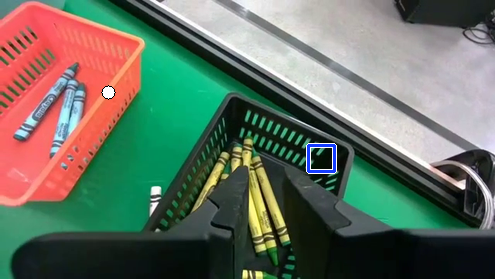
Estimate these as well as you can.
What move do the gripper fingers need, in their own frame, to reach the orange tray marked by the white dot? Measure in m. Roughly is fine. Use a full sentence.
The gripper-frame move from the fingertips to the orange tray marked by the white dot is 0.12 metres left, 0.02 metres up and 0.09 metres forward.
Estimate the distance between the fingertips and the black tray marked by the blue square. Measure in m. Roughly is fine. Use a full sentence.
Distance from the claw tips to the black tray marked by the blue square is estimated at 0.12 metres.
